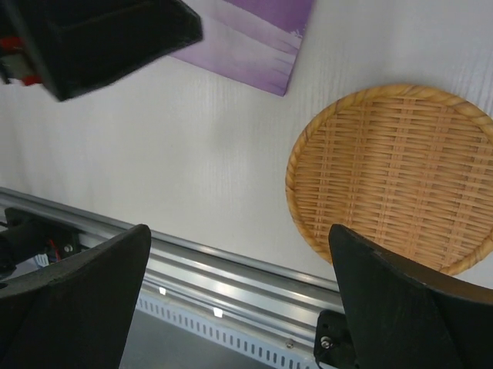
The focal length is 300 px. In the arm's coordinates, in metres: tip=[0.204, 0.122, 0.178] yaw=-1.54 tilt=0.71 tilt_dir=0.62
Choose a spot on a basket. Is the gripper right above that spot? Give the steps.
Basket: pixel (393, 163)
Spot straight below the gripper: (310, 166)
Offset right in the image ≈ 0.069 m
Offset up in the image ≈ 0.009 m
Image right, in the arm's axes = (cos(yaw), sin(yaw)) = (cos(-1.54), sin(-1.54)) = (0.031, -1.000)
Image up, in the arm's axes = (-sin(yaw), cos(yaw)) = (1.000, 0.031)
Move = offset right × image right + offset up × image up = 0.069 × (0.031, -1.000) + 0.009 × (1.000, 0.031) = (0.011, -0.069) m
Goal = tip + move = (0.204, 0.122) + (0.011, -0.069) = (0.215, 0.053) m
Distance to move = √(0.011² + (-0.069)²) = 0.070 m
Lined up (within 0.02 m)? 0.070 ≥ 0.02, so no
